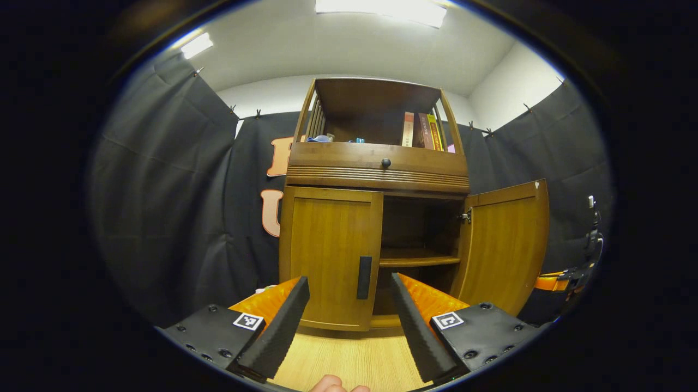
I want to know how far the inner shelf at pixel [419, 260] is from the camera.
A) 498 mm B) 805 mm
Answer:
A
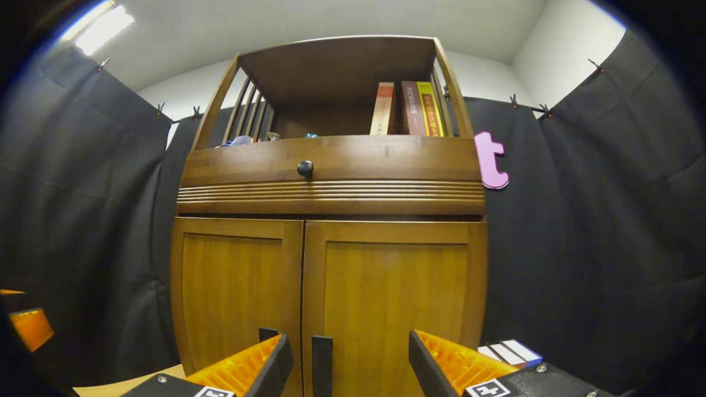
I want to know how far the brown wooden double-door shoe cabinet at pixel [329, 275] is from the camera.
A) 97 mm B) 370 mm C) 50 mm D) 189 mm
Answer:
B
